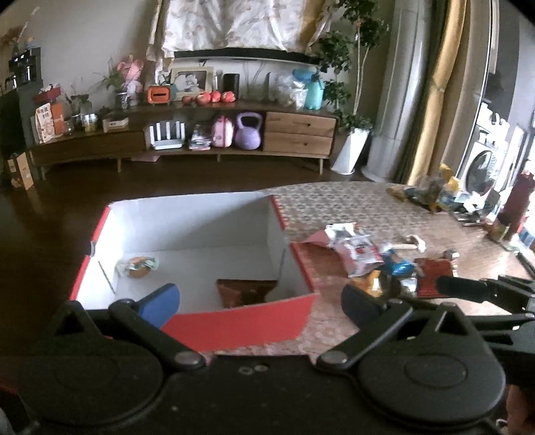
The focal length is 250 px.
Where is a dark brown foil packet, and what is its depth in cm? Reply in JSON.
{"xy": [245, 291], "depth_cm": 31.9}
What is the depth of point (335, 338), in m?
0.33
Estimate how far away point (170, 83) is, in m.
1.52
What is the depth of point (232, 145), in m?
1.72
